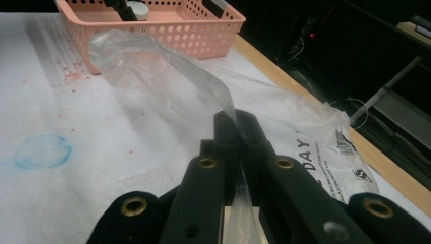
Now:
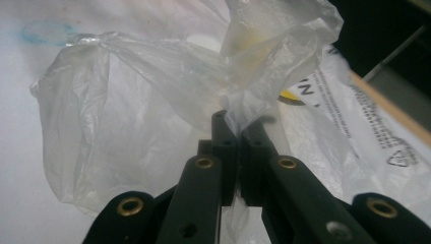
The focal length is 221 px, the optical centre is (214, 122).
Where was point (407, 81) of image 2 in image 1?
[412, 105]
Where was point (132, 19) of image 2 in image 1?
[126, 115]
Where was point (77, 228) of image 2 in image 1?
out of view
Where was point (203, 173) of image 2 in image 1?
on the gripper
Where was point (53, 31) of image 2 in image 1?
[46, 147]
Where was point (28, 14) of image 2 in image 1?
[24, 131]
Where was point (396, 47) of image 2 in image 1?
[398, 72]
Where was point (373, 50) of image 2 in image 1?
[375, 74]
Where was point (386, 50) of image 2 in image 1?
[388, 74]
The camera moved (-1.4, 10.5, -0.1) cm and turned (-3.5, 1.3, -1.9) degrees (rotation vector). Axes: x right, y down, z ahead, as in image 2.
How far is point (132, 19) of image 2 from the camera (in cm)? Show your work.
In image 1: (126, 115)
Lens distortion: small
With the camera's turn undone = (126, 115) rotated by (3.5, -1.3, 1.9) degrees = (120, 98)
Disparity in y = 98 - 19 = 79 px
Pixels from centre = 98 - 122 = -24 px
Depth = (focal length * move down - pixels from centre * move ahead) / disparity = (221 * 10.5 - (-24) * (-0.1)) / 79 = (2320.5 - 2.4) / 79 = 2318.1 / 79 = 29.3 cm
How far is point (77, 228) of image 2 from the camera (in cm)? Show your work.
In image 1: out of view, so can't triangulate
Estimated depth: about 13.8 cm
